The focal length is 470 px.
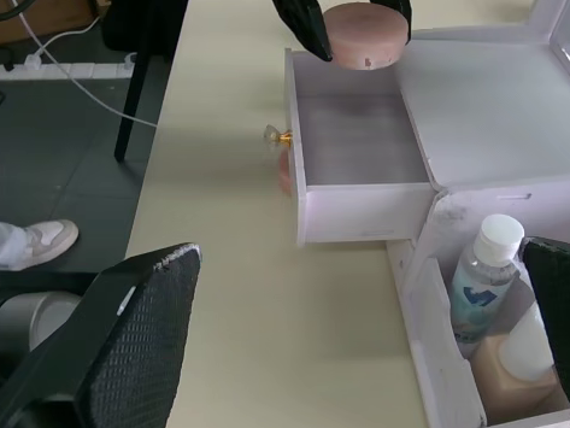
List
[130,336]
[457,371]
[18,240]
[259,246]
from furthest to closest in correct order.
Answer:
[18,240] → [259,246] → [457,371] → [130,336]

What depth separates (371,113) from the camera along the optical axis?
1.171 ft

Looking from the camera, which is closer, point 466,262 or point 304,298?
point 466,262

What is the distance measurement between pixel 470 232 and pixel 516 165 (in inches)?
1.82

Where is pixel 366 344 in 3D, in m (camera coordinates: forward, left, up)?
(0.322, -0.056, -0.089)

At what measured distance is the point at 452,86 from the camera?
31.4cm

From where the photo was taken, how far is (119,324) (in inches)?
2.56

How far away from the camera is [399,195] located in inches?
10.41

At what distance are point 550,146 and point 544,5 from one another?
0.435ft

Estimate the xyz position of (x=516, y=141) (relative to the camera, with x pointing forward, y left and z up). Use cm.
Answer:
(27.8, -14.1, 4.4)

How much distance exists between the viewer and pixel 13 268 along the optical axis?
3.918 ft

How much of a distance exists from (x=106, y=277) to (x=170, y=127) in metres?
0.396

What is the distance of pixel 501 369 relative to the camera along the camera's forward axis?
239 mm

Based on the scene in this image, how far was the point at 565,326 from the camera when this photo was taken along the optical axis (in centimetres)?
8.3

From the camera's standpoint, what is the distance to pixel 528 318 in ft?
0.730

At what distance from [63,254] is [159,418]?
53.33 inches

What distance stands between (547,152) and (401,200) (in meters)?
0.095

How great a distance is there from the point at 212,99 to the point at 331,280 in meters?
0.236

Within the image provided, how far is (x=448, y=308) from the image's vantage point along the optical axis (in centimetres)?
27.1

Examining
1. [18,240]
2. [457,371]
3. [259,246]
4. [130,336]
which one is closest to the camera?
[130,336]

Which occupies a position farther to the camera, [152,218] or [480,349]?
[152,218]

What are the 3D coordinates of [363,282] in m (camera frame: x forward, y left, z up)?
(0.353, -0.059, -0.051)

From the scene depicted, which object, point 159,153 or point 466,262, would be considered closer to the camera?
point 466,262
